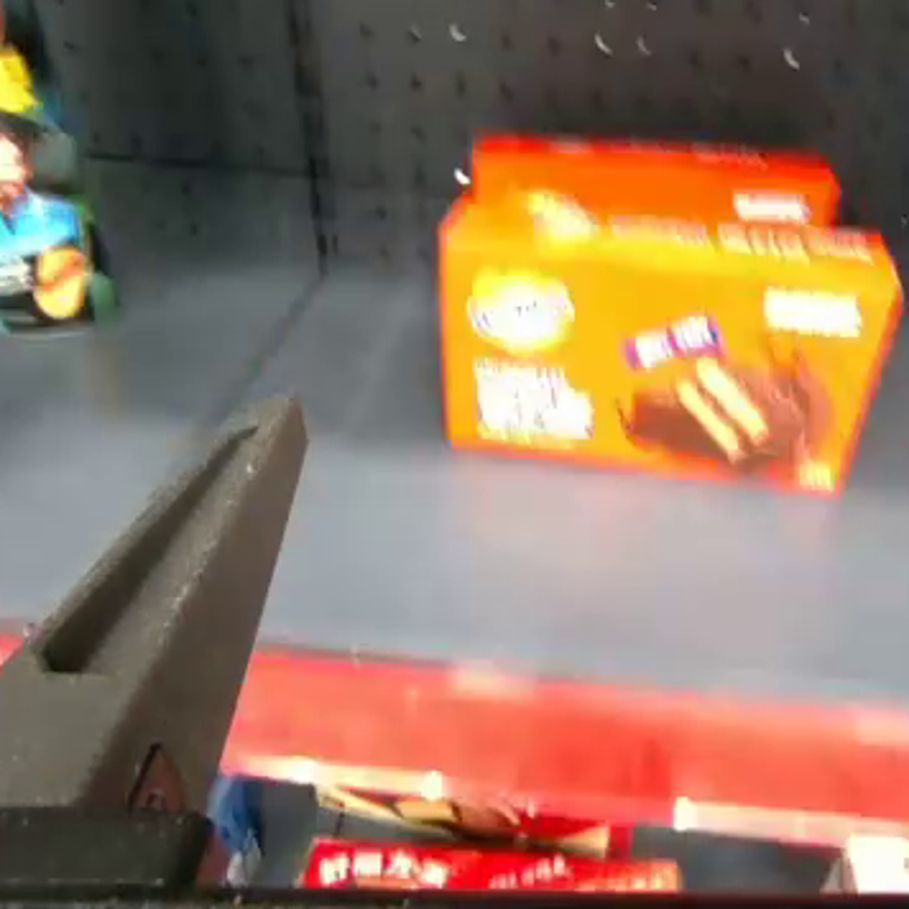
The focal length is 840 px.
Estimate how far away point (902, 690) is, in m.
0.294
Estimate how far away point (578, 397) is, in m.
0.380
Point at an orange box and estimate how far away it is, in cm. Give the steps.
Location: (667, 343)
Opposite edges: (440, 312), (879, 365)
Size in the image = sqrt((879 - 440)**2 + (365 - 312)**2) = 442 px
Real size ~ 19.0 cm
Depth = focal length * real size / size in the image = 840 * 19.0 / 442 = 36.1 cm
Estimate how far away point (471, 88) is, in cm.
46.3
